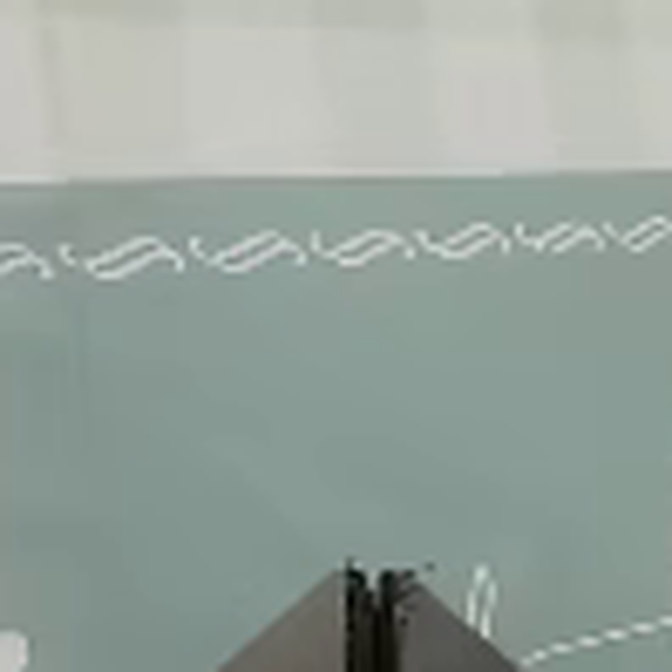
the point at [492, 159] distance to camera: 449 millimetres
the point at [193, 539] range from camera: 379 millimetres
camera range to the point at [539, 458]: 441 millimetres
